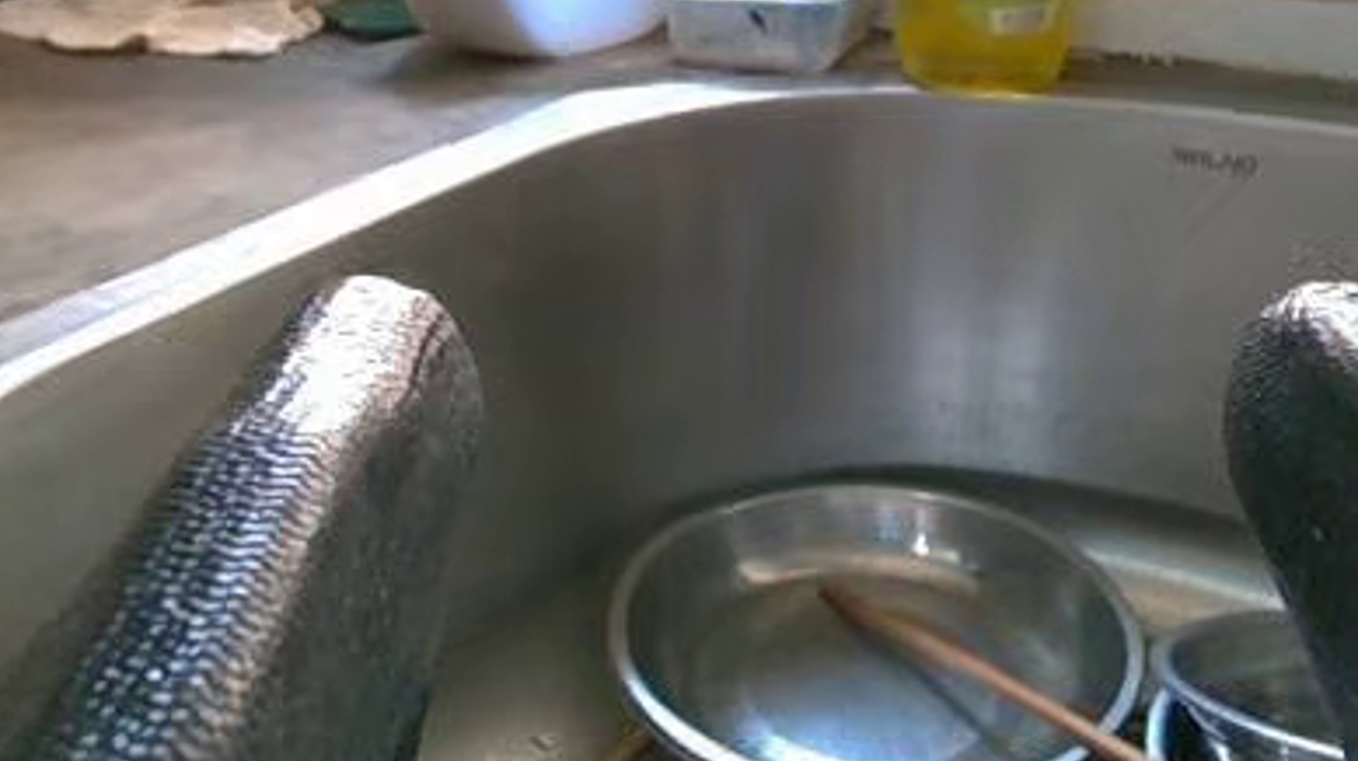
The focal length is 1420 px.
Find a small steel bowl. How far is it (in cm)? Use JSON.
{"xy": [811, 724], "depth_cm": 48.6}
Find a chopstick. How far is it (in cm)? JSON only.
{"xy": [864, 616], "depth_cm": 53.2}
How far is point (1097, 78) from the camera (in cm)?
56.3
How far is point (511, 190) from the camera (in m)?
0.482
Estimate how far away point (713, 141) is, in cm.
54.3
